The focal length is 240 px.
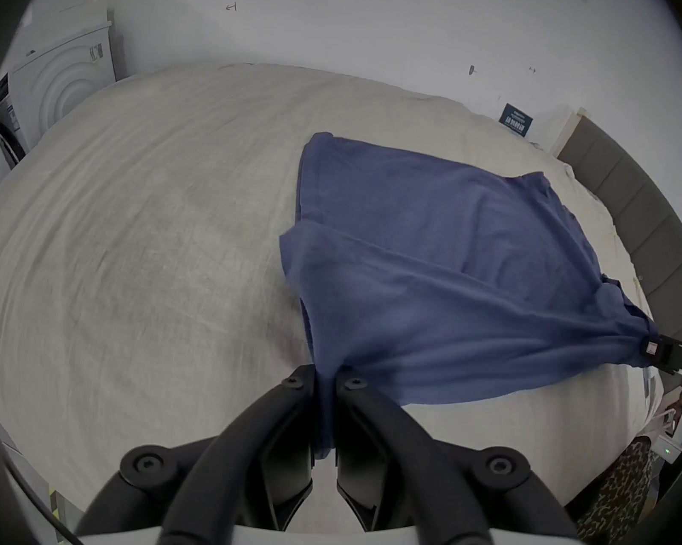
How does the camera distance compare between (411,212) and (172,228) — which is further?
(411,212)

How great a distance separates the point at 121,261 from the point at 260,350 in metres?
0.17

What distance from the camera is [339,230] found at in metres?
0.23

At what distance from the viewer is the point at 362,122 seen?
15.39 inches

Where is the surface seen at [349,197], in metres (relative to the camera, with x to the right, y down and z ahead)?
(0.010, -0.084, 0.260)

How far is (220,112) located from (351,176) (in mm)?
290

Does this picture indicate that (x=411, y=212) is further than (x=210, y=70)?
No

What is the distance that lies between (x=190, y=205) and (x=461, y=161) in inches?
17.83

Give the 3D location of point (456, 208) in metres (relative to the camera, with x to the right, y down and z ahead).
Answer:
(0.155, -0.084, 0.294)

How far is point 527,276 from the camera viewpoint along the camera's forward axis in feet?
0.85

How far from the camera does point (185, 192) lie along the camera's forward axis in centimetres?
22.2

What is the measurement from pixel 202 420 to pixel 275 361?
69 millimetres

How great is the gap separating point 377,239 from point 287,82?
0.56 m

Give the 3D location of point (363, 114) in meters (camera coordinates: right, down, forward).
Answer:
(0.050, -0.320, 0.420)

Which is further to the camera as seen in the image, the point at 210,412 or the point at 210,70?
the point at 210,70

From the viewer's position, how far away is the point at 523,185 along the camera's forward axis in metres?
0.37

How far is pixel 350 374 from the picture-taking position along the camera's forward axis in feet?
0.33

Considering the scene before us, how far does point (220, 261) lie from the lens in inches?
7.53

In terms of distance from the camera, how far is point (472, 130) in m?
0.55

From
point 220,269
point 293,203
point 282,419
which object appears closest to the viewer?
point 282,419

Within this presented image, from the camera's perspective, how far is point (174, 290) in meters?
0.17

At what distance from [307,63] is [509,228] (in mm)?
935

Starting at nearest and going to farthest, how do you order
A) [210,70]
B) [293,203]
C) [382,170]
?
[293,203], [382,170], [210,70]
